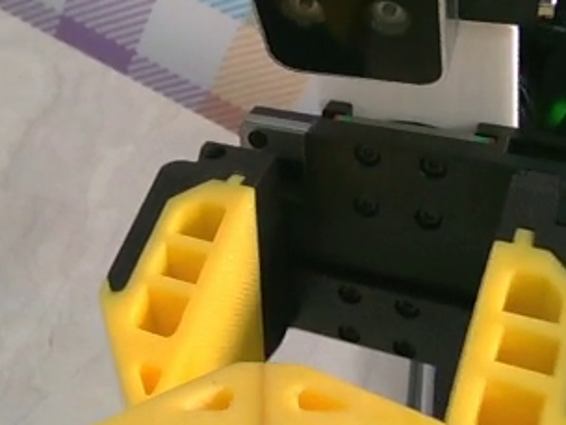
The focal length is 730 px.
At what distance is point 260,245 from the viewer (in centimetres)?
18.1

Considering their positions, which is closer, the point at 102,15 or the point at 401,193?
the point at 401,193

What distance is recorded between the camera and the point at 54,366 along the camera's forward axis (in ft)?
1.475

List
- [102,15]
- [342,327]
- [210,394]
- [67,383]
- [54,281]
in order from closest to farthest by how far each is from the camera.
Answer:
[210,394], [342,327], [67,383], [54,281], [102,15]

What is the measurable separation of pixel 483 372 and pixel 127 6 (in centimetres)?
67.2

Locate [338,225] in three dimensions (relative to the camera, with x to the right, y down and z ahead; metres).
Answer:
(0.014, 0.003, 0.193)

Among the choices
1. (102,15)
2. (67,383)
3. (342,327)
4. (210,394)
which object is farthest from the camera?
(102,15)

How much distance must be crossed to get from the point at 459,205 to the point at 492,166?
1.4 cm

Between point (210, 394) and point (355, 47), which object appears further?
point (355, 47)

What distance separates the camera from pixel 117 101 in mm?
662

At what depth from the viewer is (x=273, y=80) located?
0.745m

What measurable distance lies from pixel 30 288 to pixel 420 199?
36.5 cm

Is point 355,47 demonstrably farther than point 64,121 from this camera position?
No

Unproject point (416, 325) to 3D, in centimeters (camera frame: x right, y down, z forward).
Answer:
(3.5, 3.0, 19.9)

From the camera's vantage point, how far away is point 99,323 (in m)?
0.486

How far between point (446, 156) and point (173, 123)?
53.2 centimetres

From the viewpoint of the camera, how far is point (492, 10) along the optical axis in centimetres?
14.4

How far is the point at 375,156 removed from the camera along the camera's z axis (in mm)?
178

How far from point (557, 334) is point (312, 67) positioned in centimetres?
7.4

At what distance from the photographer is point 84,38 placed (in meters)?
0.762

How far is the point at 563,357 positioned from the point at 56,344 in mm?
381

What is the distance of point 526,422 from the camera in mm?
135

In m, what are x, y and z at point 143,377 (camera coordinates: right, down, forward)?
(-0.028, 0.033, 0.150)
